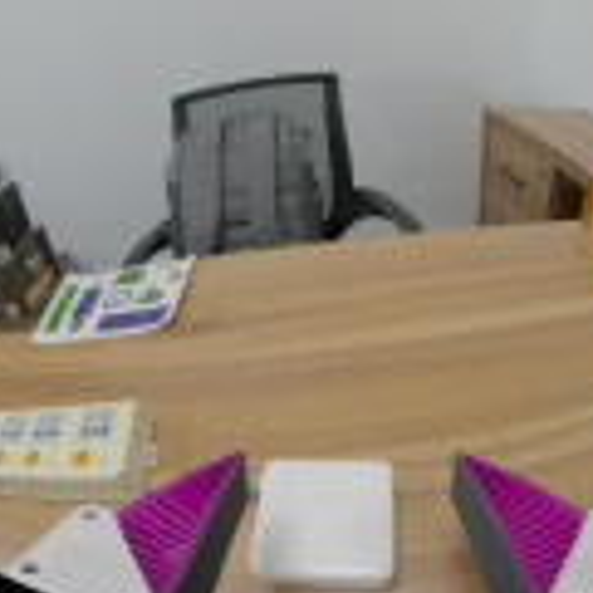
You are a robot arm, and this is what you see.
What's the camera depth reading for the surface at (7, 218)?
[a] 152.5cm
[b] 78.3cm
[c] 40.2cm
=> c
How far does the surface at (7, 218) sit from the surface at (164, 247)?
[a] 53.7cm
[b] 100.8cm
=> a
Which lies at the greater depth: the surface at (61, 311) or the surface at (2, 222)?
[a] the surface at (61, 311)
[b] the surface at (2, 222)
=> a
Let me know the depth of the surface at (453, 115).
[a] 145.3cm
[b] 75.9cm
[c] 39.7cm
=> a
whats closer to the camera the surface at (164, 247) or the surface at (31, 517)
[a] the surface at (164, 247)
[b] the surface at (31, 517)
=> b
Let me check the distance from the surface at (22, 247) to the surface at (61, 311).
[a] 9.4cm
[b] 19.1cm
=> a
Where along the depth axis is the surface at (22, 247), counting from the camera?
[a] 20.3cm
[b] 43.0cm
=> b
